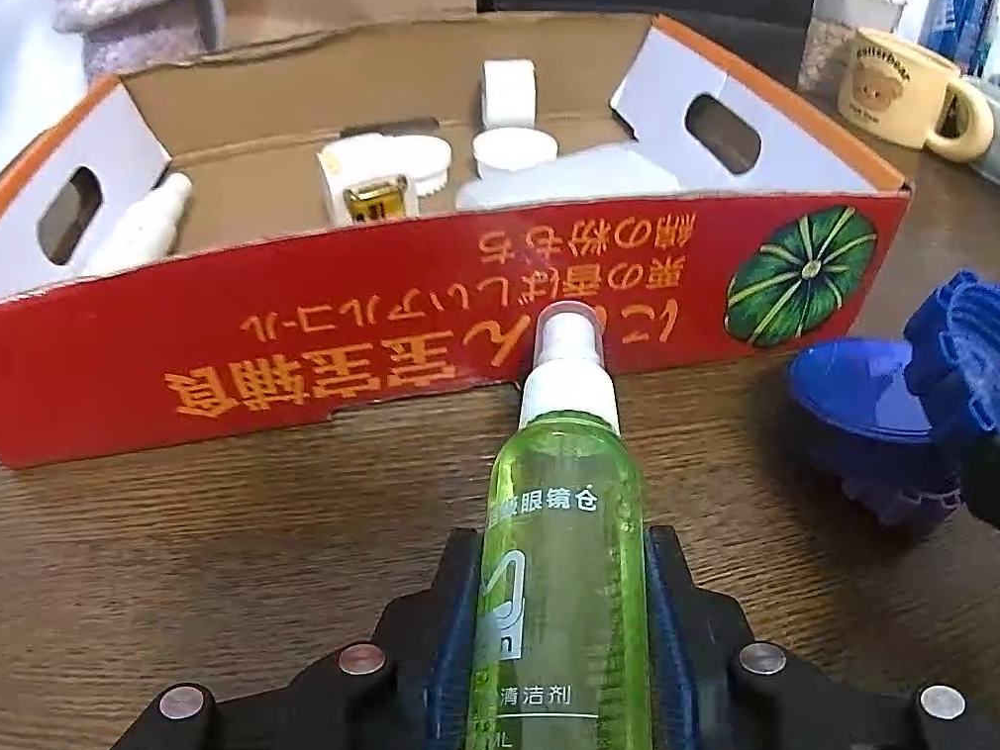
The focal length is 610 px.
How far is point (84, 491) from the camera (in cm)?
15.0
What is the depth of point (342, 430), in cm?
17.8
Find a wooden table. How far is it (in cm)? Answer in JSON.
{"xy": [68, 600], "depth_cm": 12.5}
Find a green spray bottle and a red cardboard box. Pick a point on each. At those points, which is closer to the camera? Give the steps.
Green spray bottle: pixel (564, 629), depth ≈ 9.3 cm
Red cardboard box: pixel (406, 372), depth ≈ 17.0 cm
Depths: 9.3 < 17.0
Answer: green spray bottle
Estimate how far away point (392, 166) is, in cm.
21.1
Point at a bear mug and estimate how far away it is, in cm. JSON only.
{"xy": [902, 88], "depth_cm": 37.5}
